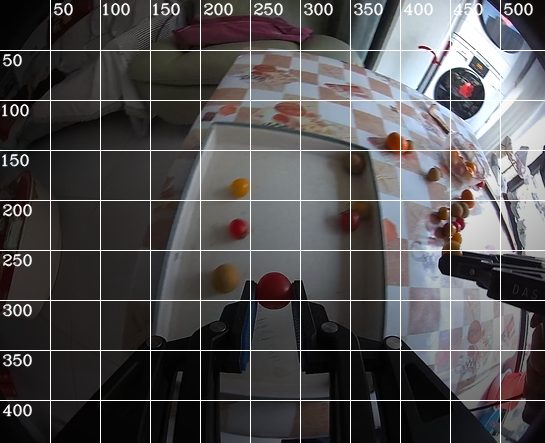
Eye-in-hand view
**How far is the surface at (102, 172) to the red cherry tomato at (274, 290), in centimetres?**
128.3 centimetres.

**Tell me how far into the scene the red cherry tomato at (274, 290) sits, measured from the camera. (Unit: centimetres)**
10.8 centimetres.

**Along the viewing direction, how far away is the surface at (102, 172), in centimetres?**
85.9 centimetres.

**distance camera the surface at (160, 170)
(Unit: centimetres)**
88.5 centimetres.

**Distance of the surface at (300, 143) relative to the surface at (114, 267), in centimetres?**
90.0 centimetres.

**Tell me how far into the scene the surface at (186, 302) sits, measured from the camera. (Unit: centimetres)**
18.7 centimetres.

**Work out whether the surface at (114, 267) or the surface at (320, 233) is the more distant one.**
The surface at (114, 267).

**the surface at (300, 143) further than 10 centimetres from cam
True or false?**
True.

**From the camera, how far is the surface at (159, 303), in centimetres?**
15.7 centimetres.

